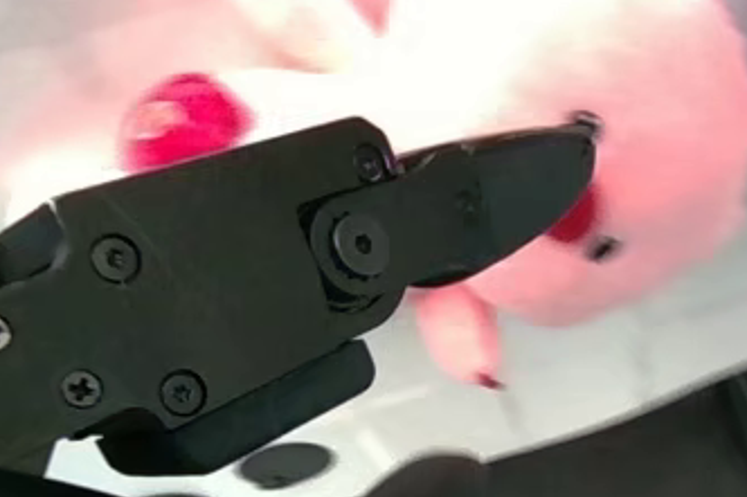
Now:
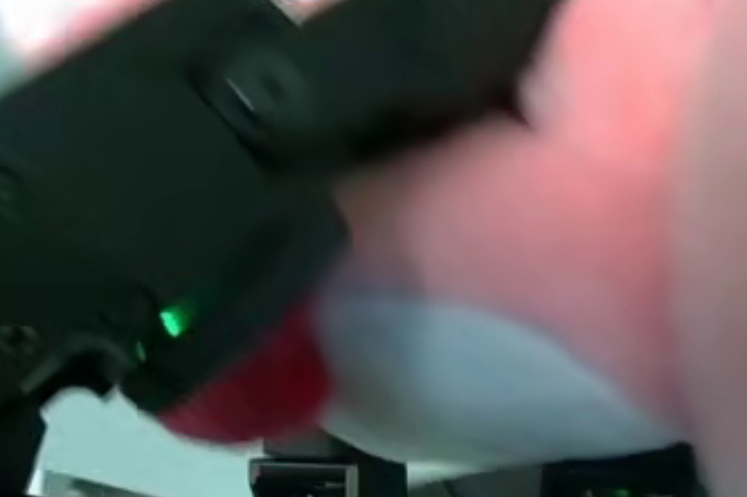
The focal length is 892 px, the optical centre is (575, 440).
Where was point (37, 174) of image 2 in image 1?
moved
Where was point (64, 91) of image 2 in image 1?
moved
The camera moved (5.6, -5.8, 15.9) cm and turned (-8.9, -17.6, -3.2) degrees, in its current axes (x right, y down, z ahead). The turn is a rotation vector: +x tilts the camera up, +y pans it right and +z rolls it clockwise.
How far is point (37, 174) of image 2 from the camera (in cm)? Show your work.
Match in image 1: it moved, so can't triangulate
Depth ≈ 6.1 cm
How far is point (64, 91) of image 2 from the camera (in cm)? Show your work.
Match in image 1: it moved, so can't triangulate
Depth ≈ 6.2 cm
